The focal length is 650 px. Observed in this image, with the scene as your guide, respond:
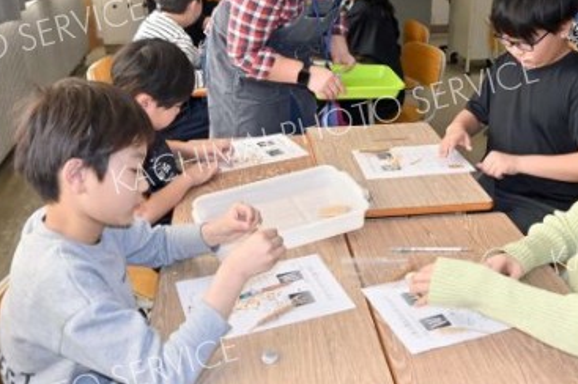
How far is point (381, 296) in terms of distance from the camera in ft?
3.96

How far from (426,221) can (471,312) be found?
15.5 inches

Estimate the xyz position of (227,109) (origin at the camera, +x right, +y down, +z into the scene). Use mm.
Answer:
(-200, -272, 2134)

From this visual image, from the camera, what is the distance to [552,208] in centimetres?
181

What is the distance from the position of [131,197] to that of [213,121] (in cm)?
115

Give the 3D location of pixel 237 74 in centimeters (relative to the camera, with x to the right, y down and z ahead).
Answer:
(-16, -37, 205)

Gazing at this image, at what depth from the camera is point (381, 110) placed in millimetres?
2975

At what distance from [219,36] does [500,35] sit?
869mm

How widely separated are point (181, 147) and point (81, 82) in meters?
0.78

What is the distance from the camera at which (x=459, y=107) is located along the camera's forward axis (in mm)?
4545

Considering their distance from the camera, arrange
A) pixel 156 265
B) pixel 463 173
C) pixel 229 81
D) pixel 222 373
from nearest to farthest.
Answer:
pixel 222 373, pixel 156 265, pixel 463 173, pixel 229 81

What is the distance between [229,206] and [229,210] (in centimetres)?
6

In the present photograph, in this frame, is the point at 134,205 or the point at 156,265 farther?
the point at 156,265

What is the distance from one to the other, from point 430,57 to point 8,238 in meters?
2.07

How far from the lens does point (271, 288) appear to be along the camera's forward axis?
1.25 metres

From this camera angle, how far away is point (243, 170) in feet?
5.80

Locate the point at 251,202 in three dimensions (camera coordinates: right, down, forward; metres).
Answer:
(-0.09, 0.02, 1.58)

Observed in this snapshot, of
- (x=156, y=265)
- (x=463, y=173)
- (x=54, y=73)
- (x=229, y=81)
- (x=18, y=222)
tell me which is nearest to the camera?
(x=156, y=265)

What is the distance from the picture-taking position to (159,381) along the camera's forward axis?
0.98 meters

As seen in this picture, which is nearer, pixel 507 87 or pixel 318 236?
pixel 318 236

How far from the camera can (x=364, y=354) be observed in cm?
106

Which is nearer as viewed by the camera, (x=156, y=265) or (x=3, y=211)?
(x=156, y=265)

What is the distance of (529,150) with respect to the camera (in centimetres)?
184
